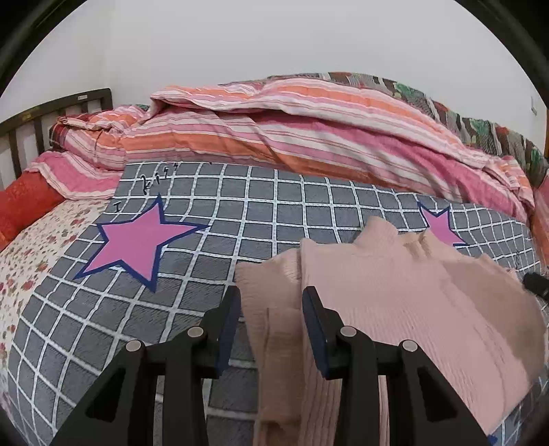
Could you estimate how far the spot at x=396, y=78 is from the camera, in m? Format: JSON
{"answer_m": 0.380}
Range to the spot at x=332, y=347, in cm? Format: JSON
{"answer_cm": 7.2}
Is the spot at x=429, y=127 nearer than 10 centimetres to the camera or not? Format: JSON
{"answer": false}
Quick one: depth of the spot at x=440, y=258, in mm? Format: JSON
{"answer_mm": 222}
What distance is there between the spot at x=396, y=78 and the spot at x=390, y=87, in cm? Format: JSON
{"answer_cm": 8.4}
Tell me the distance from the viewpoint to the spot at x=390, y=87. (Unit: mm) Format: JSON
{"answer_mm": 363}
